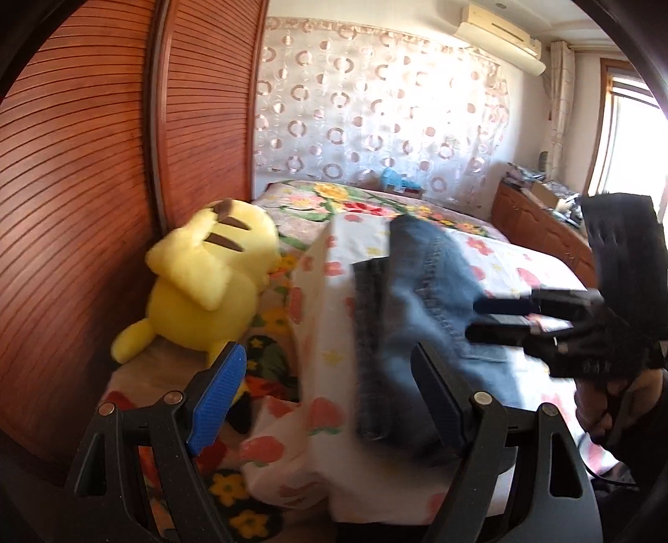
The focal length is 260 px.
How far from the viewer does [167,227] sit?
1.990 ft

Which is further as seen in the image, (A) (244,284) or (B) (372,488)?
(A) (244,284)

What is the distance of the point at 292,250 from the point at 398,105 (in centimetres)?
174.8

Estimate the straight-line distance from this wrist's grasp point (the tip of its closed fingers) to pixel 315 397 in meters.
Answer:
0.094

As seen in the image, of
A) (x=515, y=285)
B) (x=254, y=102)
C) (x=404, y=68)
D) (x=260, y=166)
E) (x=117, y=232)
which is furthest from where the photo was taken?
(x=260, y=166)

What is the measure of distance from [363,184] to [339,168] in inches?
9.86

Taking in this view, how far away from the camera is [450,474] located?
0.145 meters

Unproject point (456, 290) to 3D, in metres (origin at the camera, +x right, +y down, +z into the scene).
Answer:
(0.125, 0.009, 0.229)

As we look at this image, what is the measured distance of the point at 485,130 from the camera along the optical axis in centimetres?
167.0

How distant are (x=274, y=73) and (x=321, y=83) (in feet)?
1.301

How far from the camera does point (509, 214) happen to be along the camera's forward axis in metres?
1.832

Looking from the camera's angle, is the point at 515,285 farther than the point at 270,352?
No

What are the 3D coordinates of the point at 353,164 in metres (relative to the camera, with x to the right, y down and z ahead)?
(0.212, -0.986, 2.024)

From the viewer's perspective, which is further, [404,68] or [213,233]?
[404,68]

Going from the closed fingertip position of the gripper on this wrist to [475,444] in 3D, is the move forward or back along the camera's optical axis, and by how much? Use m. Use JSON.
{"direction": "back", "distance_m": 0.080}

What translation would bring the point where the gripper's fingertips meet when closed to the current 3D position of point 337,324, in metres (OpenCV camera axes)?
(0.009, 0.011, 0.137)

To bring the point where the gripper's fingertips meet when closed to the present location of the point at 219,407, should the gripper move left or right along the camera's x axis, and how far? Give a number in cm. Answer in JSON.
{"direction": "left", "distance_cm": 3.9}

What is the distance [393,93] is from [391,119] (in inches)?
9.19

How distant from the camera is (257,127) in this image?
5.990ft

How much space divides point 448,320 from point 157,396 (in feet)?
1.534

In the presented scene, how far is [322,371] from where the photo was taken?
0.222m

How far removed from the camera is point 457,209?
2.120 metres

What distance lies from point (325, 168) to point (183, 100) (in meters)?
1.666

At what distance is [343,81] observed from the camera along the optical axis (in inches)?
62.03

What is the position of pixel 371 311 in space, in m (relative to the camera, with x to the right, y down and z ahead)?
(0.044, 0.031, 0.264)

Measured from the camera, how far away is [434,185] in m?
2.045

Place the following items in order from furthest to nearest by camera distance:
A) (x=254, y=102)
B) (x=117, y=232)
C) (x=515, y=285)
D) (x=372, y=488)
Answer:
(x=254, y=102) → (x=117, y=232) → (x=515, y=285) → (x=372, y=488)
